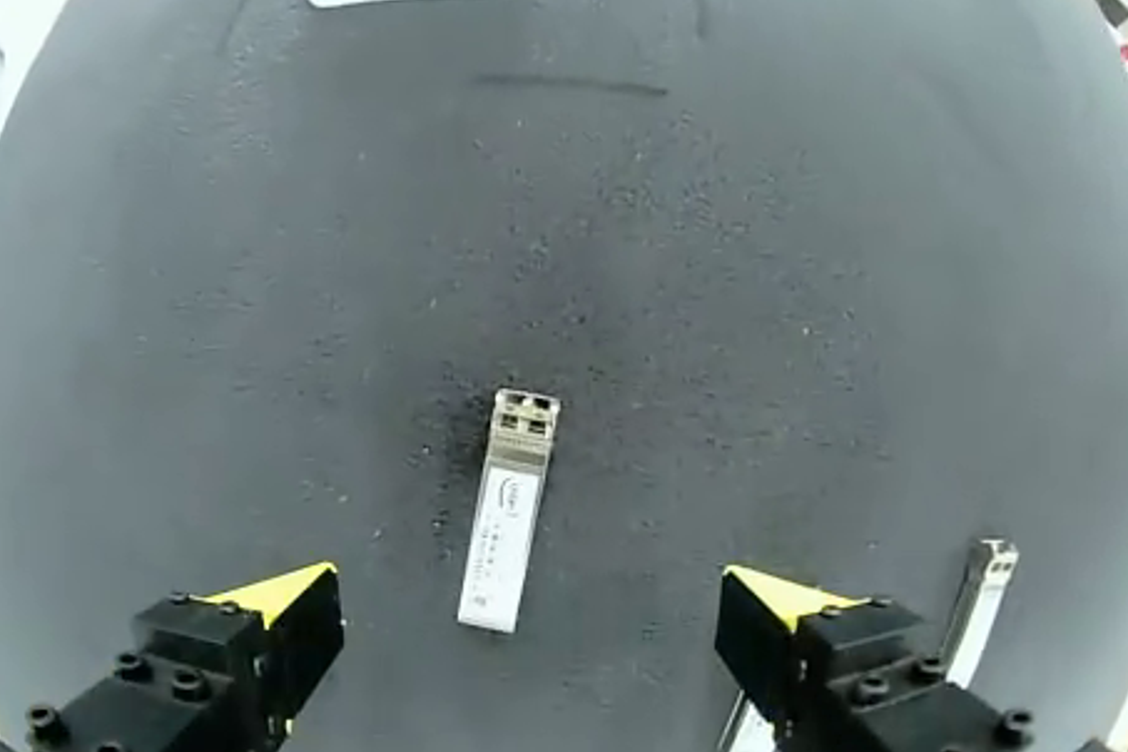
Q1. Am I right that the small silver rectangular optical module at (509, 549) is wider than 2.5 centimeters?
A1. No

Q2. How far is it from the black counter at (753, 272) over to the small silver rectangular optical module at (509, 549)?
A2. A string stretched from the black counter at (753, 272) to the small silver rectangular optical module at (509, 549) would measure 9.1 centimeters.

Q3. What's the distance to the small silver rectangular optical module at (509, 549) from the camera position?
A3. The small silver rectangular optical module at (509, 549) appears at a camera distance of 11.7 centimeters.

